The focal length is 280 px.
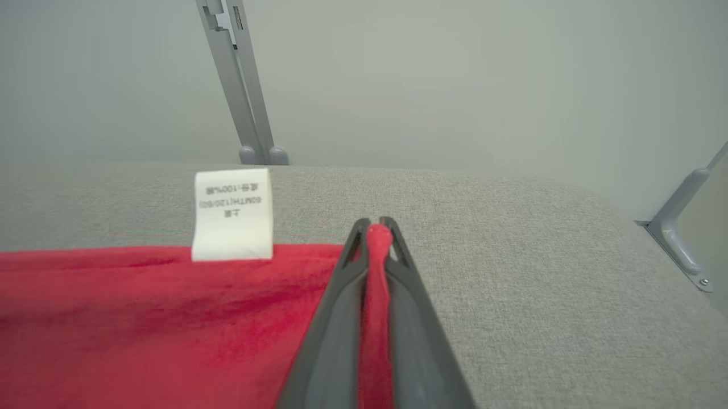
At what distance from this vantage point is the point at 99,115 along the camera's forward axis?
60.2 cm

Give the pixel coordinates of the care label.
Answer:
[233, 215]

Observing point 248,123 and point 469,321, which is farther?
point 248,123

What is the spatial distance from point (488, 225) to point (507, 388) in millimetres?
133

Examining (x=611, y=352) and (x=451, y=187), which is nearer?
(x=611, y=352)

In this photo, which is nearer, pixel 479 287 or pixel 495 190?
pixel 479 287

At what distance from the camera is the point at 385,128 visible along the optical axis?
0.58 meters

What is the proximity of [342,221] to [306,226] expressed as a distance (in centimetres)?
3.1

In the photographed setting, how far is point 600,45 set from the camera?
0.45 metres

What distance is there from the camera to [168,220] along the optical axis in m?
0.24

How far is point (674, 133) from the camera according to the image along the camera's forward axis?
0.54 meters

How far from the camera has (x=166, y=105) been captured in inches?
22.82

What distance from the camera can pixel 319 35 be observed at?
0.48m

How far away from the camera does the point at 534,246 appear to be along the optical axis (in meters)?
0.23

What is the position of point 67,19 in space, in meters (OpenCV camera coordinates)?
(-0.550, -0.345, 0.477)

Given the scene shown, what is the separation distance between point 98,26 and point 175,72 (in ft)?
0.49

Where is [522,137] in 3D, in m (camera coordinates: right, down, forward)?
(0.325, -0.138, 0.570)

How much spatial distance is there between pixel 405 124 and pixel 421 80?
8.8 cm
